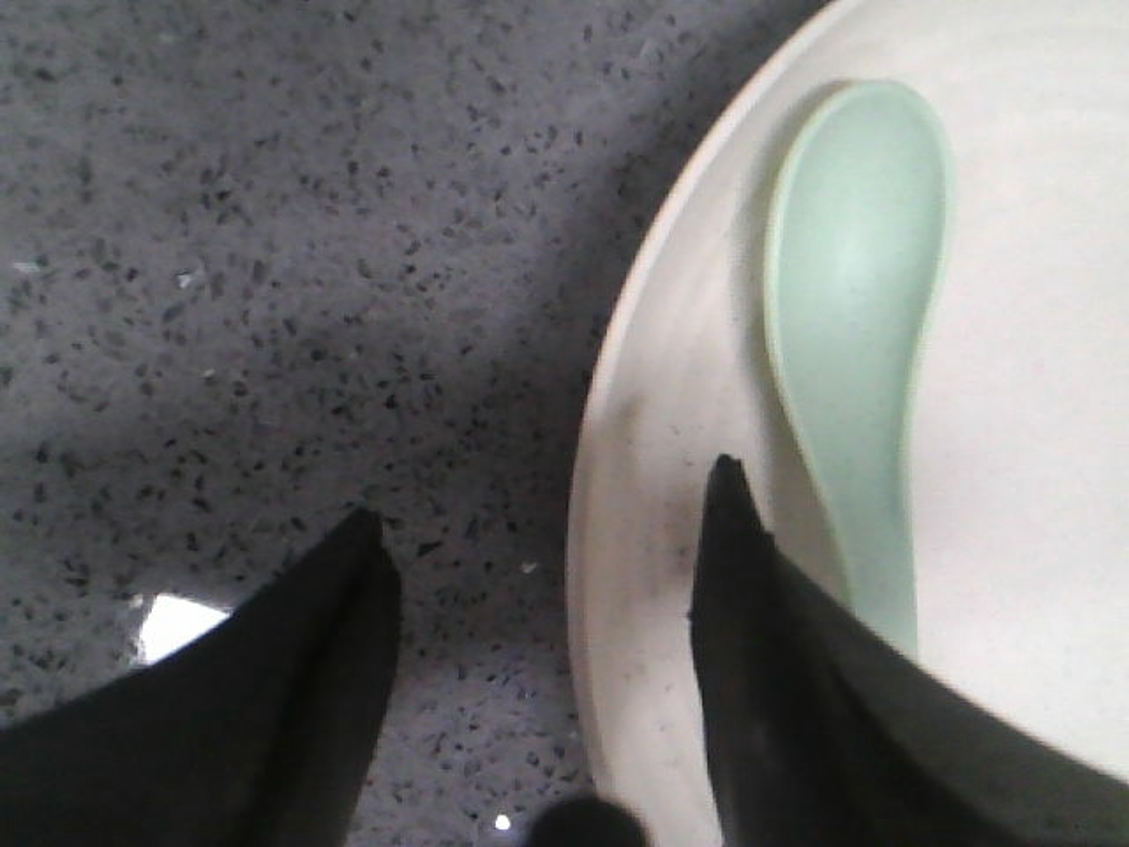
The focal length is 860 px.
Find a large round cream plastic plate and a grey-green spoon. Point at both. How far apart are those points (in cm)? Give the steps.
Large round cream plastic plate: at (1020, 419), depth ≈ 17.9 cm
Grey-green spoon: at (865, 186), depth ≈ 16.1 cm
Gap in the image plane ≈ 5.8 cm
Depth gap = 17.9 - 16.1 = 1.8 cm
Total distance = √(gap in the image plane² + depth gap²) = √(5.8² + 1.8²) = 6.1 cm
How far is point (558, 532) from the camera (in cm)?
16.2
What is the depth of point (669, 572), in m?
0.162
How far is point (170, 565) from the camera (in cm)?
14.8
